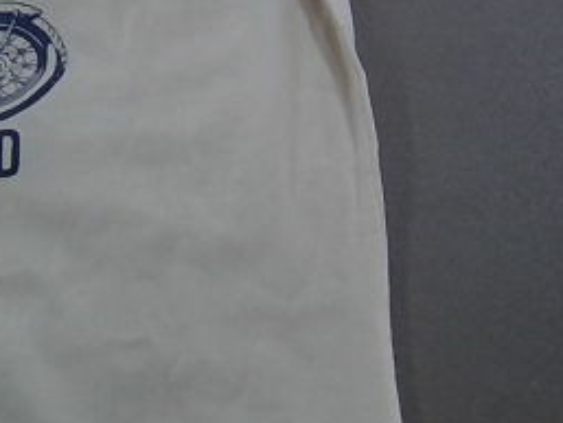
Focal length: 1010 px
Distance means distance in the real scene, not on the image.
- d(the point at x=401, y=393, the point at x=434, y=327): 0.022 m
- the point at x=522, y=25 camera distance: 0.344 m
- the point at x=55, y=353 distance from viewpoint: 0.291 m
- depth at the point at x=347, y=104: 0.329 m
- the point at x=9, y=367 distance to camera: 0.290 m
